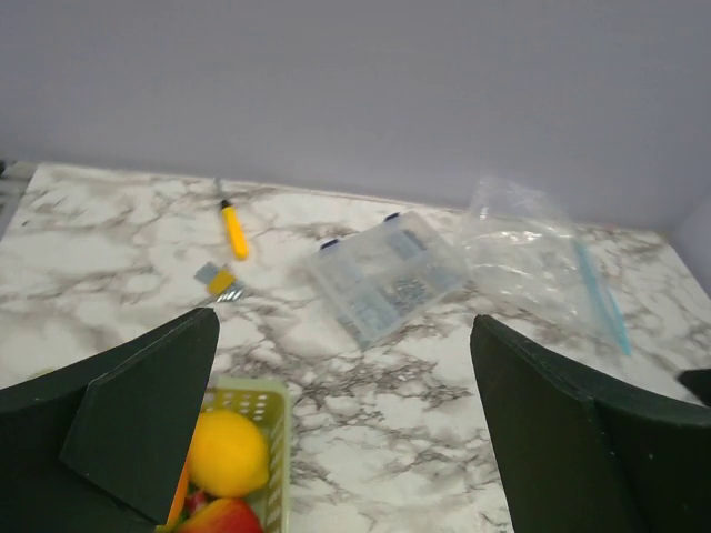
Q: How much distance separates the camera from the pale green slotted basket at (262, 395)?
A: 389 mm
Q: How much distance separates the camera from the round yellow fruit at (228, 453)?
A: 359 mm
Q: How far to the left or right of where the gripper is pointing is the pale green slotted basket at (262, 395)?
A: 79 mm left
Q: Is the round yellow fruit at (228, 453) located at the right of the gripper, in this picture?
A: No
